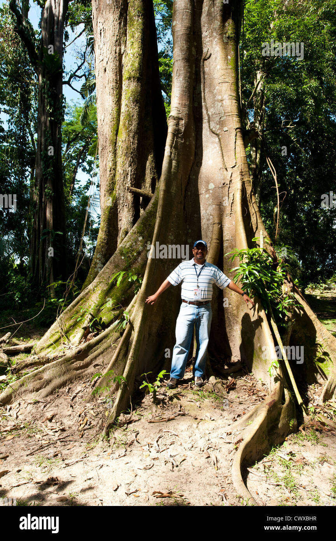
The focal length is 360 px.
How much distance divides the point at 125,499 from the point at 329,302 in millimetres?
13447

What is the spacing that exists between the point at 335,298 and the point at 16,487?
52.0 feet

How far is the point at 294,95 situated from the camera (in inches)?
519

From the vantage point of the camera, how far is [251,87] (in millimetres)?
15578

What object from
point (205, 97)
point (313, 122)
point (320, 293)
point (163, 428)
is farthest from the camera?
point (320, 293)

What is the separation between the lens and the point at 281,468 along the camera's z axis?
3.29 m

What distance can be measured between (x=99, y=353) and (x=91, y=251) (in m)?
5.64

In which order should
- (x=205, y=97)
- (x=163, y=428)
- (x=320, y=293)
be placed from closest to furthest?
(x=163, y=428) < (x=205, y=97) < (x=320, y=293)

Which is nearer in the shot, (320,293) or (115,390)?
(115,390)

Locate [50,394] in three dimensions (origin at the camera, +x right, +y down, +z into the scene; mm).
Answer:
(-1379, 1453, 4242)

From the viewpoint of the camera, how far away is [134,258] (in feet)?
17.1

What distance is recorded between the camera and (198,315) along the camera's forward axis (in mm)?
4422

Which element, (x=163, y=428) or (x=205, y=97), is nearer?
(x=163, y=428)

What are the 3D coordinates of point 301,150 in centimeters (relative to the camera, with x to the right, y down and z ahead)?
(559, -502, 1509)

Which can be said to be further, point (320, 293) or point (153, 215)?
point (320, 293)

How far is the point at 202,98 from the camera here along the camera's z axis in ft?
18.1

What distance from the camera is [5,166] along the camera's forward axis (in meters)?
13.0

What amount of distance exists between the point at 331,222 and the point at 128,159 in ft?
37.1

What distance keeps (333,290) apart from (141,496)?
20474mm

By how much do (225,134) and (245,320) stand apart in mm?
2705

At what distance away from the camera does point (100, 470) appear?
311 cm

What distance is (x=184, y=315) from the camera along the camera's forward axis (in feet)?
14.5

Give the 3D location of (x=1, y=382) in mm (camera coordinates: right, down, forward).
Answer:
(-2131, 1428, 4621)
